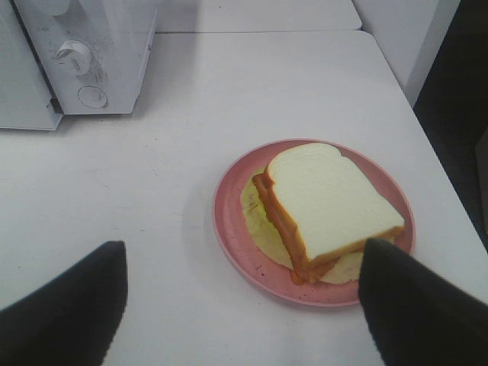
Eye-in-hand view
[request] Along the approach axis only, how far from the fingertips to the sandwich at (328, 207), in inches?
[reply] 9.2
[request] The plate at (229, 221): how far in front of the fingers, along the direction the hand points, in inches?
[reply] 10.4
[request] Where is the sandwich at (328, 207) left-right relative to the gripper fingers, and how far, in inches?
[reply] 3.5 to the right
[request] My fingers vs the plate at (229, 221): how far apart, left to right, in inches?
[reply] 0.4 to the left
